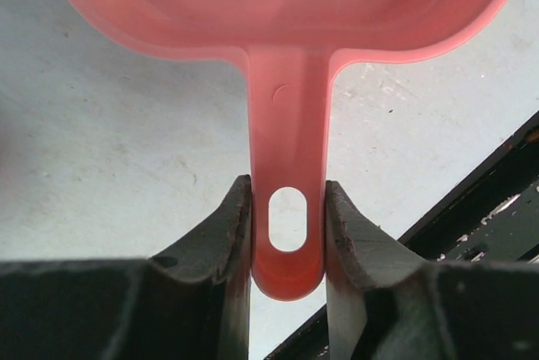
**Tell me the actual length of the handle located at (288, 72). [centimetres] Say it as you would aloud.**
eight centimetres

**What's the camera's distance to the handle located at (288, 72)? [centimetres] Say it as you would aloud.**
twelve centimetres

